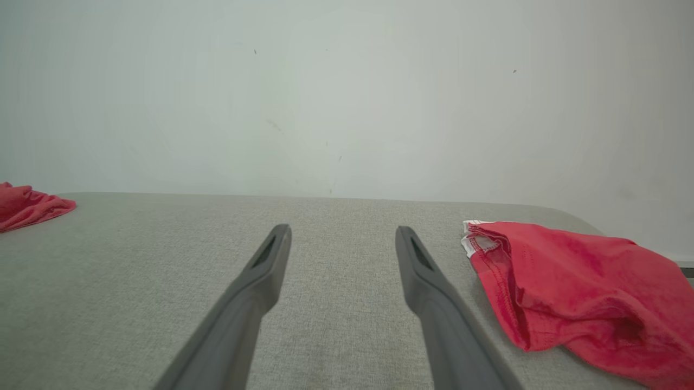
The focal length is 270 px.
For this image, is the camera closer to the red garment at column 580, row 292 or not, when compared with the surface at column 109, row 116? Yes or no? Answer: yes
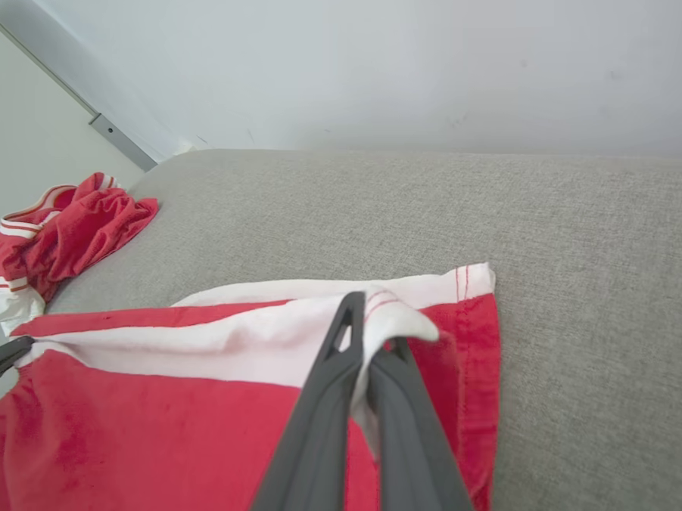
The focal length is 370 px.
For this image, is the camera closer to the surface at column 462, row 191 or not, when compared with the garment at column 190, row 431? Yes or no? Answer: no
